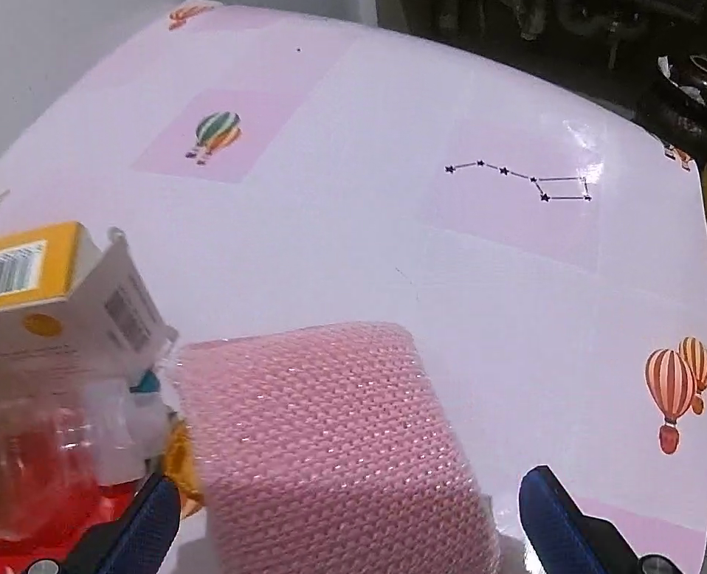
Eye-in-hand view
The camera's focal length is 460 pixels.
Could you check which is nearer to the camera, the spot at column 398, row 102 or the spot at column 116, row 543?
spot at column 116, row 543

i need the depth for the spot at column 54, row 290
Report lengths in centimeters. Just the number.
11.9

Does the spot at column 515, row 239 fall at a range of less than 10 centimeters from the camera?
No.

Which is closer to where the photo was taken from, the spot at column 355, row 564 or the spot at column 97, row 291?
spot at column 355, row 564

How much distance separates the camera from the spot at column 120, row 567, in centimeters? Just the number.
6.8

